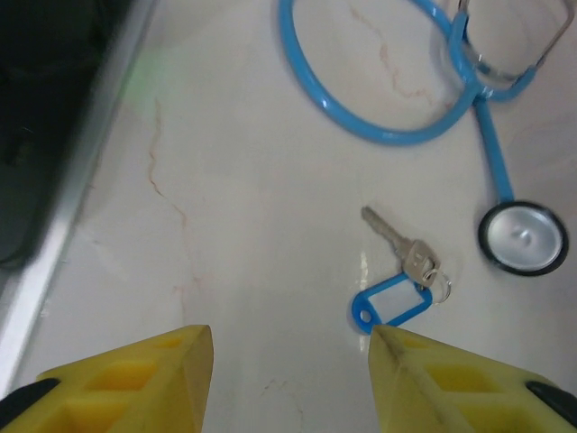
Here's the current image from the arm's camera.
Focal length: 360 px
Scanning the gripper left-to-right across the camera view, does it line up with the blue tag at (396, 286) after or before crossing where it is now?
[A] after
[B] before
A
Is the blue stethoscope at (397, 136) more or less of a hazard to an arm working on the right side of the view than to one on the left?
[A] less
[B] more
B
